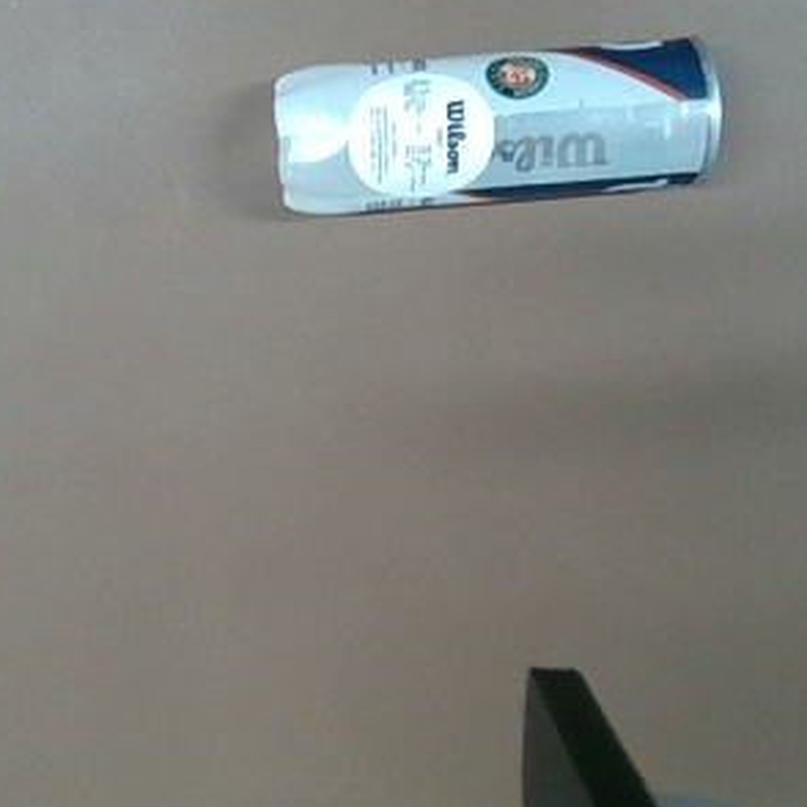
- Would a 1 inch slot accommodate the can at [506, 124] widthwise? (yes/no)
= no
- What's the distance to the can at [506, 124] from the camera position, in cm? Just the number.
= 50.8
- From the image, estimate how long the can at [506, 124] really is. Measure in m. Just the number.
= 0.211
